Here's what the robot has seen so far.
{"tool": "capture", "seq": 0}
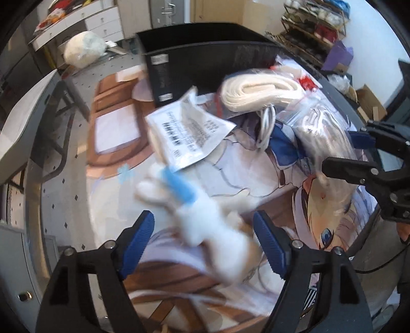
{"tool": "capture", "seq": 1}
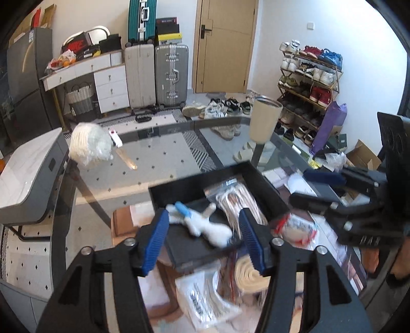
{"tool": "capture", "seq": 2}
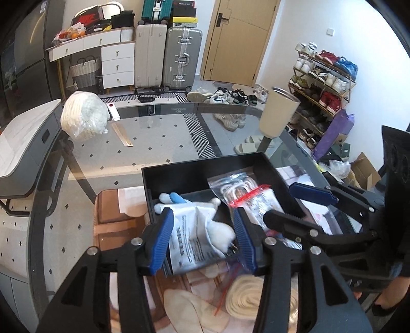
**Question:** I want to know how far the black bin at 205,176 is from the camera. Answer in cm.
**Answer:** In this image, the depth of the black bin at 205,176 is roughly 22.0 centimetres.

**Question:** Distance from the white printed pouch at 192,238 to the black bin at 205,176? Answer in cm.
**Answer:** In the real scene, the black bin at 205,176 and the white printed pouch at 192,238 are separated by 8.7 centimetres, point to point.

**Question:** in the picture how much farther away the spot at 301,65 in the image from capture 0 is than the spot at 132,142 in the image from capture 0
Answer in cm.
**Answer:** The depth of the spot at 301,65 in the image from capture 0 exceeds that of the spot at 132,142 in the image from capture 0 by 12.0 centimetres.

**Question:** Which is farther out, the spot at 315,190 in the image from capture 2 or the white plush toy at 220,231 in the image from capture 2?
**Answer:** Comparing the spot at 315,190 in the image from capture 2 with the white plush toy at 220,231 in the image from capture 2, the object at greater depth is the white plush toy at 220,231 in the image from capture 2.

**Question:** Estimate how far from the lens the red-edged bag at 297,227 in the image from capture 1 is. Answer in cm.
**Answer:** The picture puts the red-edged bag at 297,227 in the image from capture 1 at a depth of 19.3 centimetres.

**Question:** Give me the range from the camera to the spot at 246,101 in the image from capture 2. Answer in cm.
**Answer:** The spot at 246,101 in the image from capture 2 is at a depth of 151.4 centimetres.

